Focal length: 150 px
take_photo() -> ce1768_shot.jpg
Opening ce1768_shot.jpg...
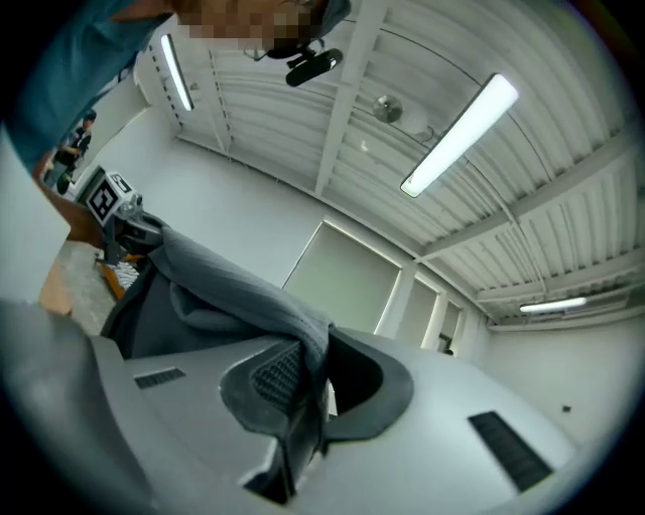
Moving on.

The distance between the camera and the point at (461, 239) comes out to 1.5 meters.
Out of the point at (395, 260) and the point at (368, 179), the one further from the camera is the point at (395, 260).
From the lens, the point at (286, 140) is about 1.7 meters away.
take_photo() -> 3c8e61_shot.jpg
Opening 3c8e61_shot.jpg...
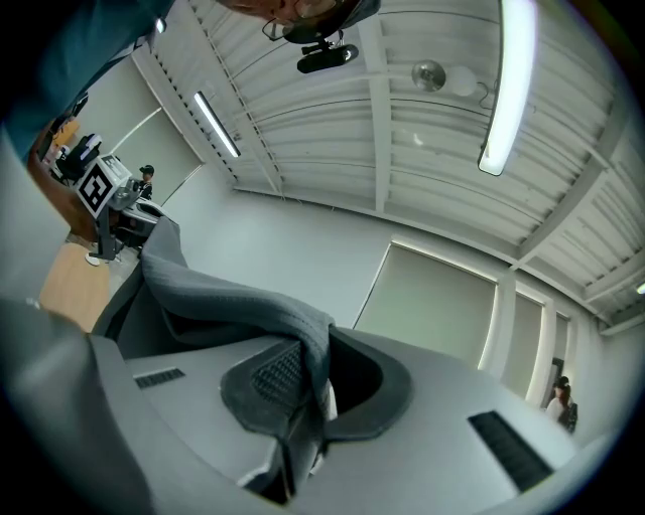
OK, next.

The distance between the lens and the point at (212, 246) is 2.9 meters.
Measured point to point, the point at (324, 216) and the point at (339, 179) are 0.6 meters apart.
